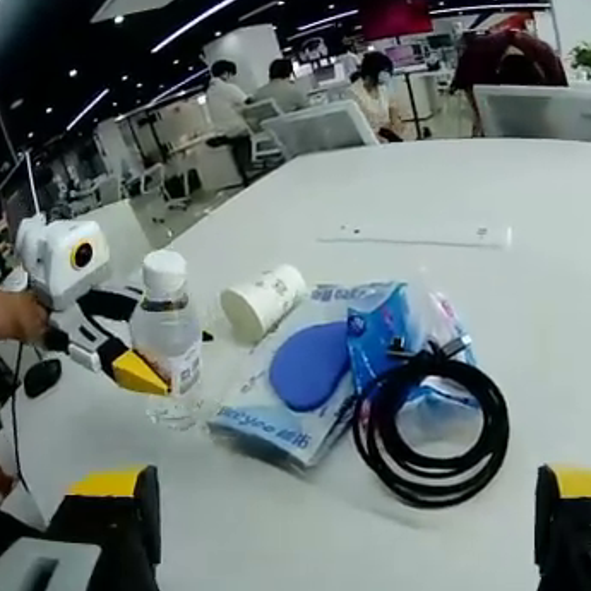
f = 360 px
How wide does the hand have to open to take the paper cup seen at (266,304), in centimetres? I'd say 5.7 cm.
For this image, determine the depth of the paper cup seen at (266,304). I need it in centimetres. 40.4 cm or so.
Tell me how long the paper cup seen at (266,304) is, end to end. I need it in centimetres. It's about 10.1 cm long.
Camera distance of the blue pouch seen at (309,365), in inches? About 13.7 in from the camera.
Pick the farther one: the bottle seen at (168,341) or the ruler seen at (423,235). The ruler, by depth.
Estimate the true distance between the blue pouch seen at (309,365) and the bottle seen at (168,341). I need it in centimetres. They're about 14.3 cm apart.
